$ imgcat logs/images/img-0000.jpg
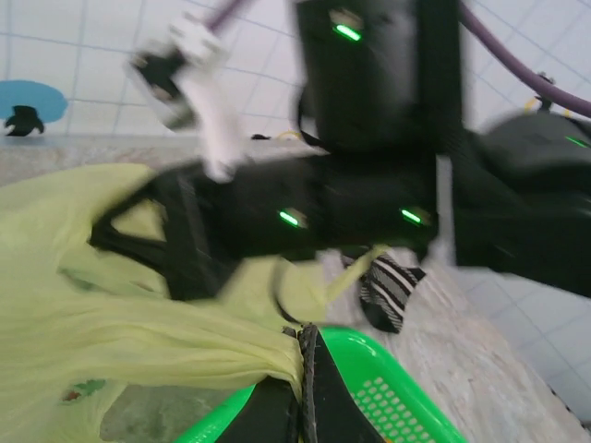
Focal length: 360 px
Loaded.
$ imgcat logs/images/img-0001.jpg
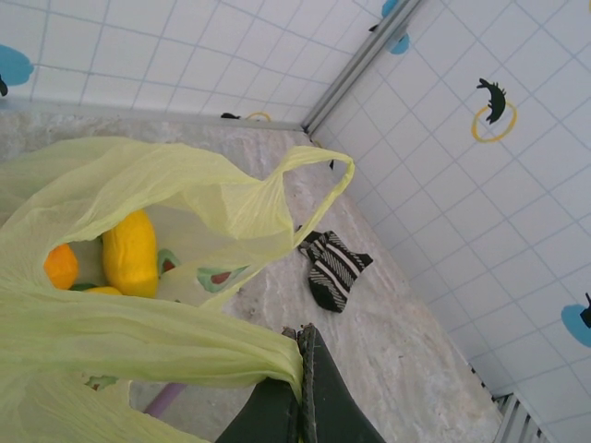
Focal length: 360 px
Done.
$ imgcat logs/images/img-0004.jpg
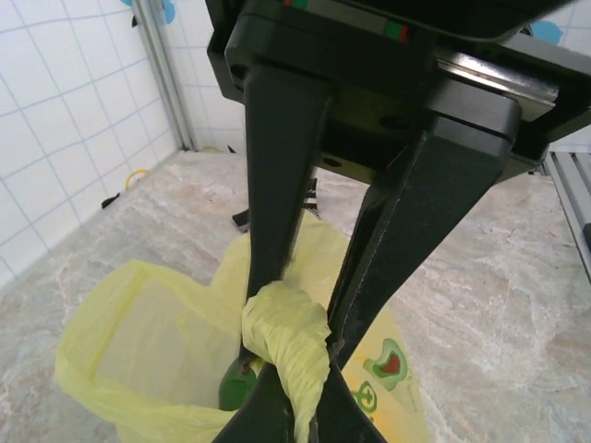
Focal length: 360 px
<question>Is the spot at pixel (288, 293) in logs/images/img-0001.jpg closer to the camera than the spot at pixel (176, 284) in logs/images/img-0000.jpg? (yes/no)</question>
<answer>No.</answer>
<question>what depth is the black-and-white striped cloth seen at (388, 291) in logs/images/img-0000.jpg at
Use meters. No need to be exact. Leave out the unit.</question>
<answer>0.54</answer>
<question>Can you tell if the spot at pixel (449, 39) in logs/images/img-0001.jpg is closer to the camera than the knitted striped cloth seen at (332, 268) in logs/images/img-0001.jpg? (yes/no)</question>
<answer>No.</answer>
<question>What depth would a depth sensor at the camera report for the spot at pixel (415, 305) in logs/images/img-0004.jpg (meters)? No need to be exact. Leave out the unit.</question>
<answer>0.40</answer>
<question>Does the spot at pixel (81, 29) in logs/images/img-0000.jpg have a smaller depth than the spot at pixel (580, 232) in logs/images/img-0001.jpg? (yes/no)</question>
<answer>Yes.</answer>
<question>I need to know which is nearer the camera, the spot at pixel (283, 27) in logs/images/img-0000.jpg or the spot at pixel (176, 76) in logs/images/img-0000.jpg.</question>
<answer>spot at pixel (176, 76) in logs/images/img-0000.jpg</answer>
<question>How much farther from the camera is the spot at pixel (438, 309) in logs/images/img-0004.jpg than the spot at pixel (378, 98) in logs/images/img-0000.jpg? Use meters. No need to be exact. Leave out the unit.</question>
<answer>0.25</answer>
